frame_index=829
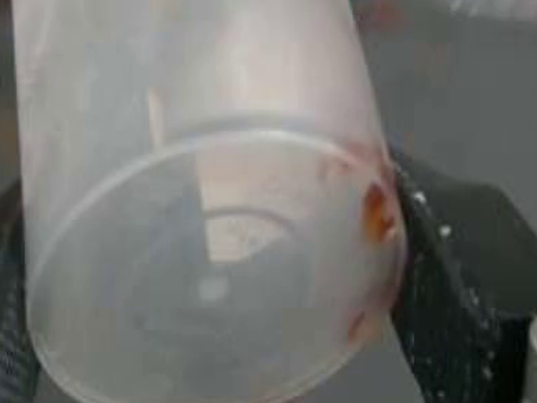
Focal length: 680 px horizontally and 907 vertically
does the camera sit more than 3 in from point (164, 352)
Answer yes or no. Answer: Yes.
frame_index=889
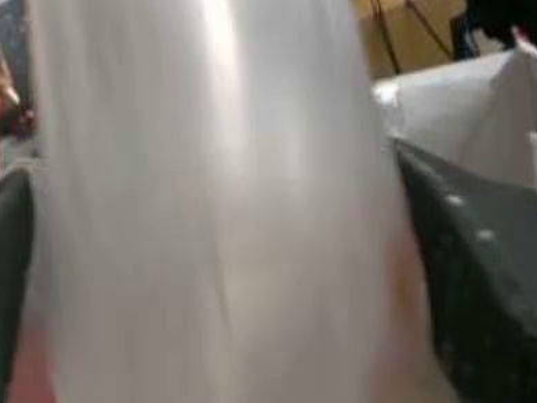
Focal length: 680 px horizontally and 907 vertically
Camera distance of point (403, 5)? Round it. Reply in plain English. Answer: Roughly 62 in from the viewpoint.
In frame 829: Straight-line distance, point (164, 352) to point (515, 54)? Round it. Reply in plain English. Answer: My estimate is 9 in.
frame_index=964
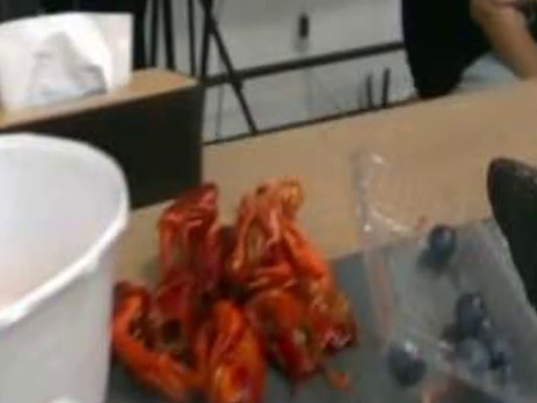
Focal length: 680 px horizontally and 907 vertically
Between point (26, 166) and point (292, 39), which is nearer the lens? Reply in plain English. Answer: Point (26, 166) is closer.
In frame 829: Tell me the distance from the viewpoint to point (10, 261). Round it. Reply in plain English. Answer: That's 4 in.
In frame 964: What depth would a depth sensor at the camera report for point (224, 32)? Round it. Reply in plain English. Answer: Looks like 112 in.
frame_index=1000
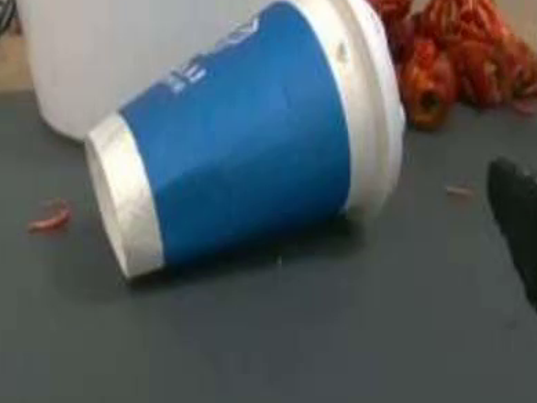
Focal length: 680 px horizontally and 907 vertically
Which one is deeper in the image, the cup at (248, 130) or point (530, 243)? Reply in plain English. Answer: That's the cup at (248, 130).
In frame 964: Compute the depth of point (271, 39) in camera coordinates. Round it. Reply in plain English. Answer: Depth: 117 in.
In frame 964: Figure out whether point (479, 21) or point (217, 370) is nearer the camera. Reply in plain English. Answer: Point (217, 370) is nearer.
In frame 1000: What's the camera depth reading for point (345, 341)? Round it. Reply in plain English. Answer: Roughly 10 in from the viewpoint.
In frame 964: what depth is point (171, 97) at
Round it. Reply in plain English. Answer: Estimated at 23 in.
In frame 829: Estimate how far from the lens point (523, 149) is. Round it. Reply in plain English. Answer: Maybe 9 in.
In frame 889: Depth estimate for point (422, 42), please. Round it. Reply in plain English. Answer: 63 in from the camera.
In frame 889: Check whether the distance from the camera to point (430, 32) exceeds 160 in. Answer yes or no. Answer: No.
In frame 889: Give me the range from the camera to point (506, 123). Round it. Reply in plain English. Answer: Looks like 11 in.
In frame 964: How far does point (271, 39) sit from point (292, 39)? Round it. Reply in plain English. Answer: Roughly 4 in in a straight line.
